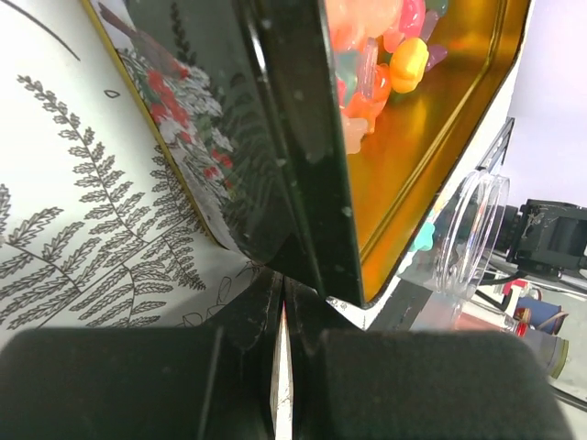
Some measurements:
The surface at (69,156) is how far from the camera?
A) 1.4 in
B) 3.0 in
B)

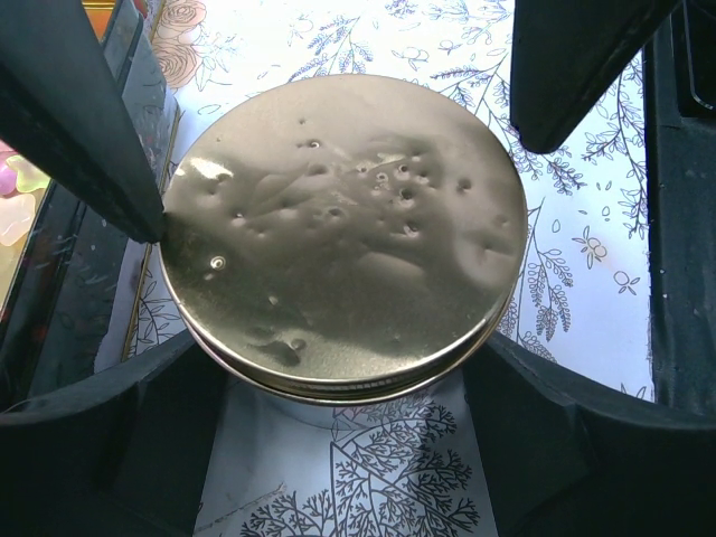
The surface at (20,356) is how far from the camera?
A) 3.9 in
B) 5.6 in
A)

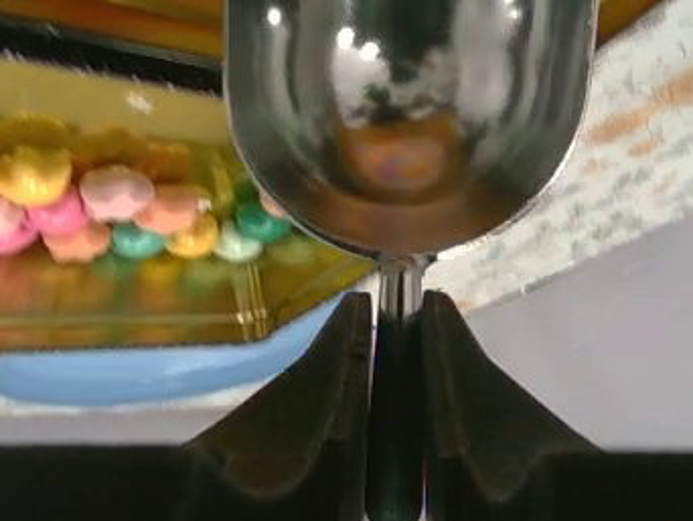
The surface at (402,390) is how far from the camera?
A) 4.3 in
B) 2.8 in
A)

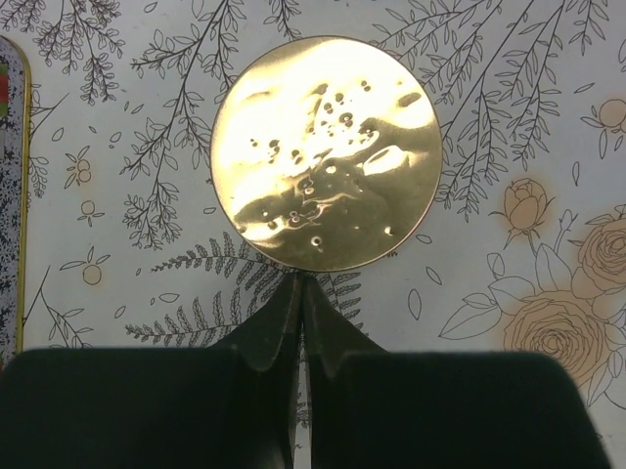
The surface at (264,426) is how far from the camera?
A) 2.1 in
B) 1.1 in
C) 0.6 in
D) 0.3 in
A)

